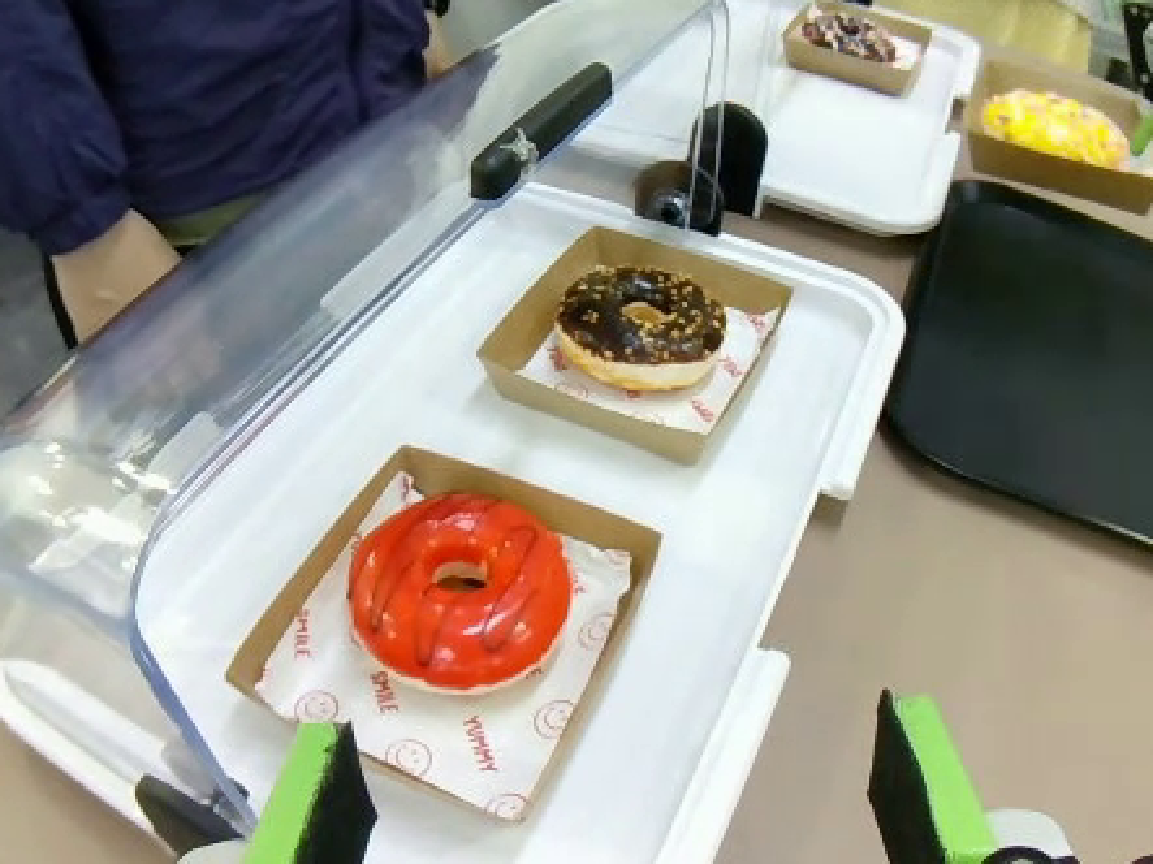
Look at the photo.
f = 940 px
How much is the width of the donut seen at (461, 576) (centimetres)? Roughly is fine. It measures about 9 centimetres.
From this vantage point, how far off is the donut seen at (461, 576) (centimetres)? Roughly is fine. That's 39 centimetres.
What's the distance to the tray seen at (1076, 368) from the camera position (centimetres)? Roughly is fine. Somewhere near 54 centimetres.
